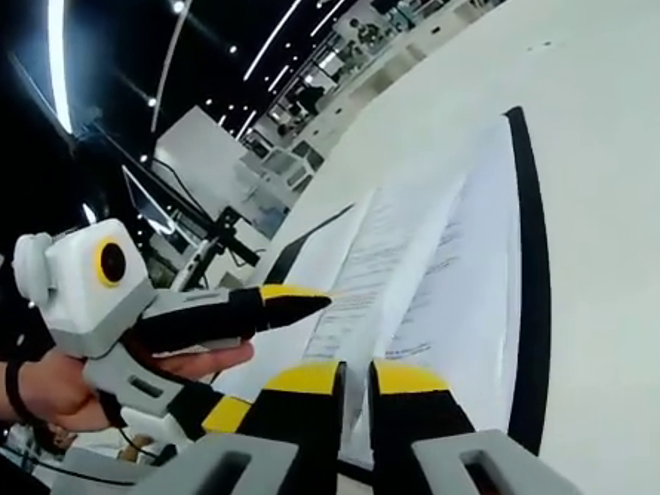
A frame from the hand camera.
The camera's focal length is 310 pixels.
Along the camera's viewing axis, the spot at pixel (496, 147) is 9.2 inches out.
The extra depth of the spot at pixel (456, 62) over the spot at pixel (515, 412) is 16.8 inches.
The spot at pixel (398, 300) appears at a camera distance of 8.4 inches.
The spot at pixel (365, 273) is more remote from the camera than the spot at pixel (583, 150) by 4.9 inches.
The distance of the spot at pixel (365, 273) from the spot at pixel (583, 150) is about 8.0 inches.
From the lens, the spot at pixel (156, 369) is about 5.5 inches away.
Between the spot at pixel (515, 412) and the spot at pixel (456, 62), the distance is 25.6 inches.
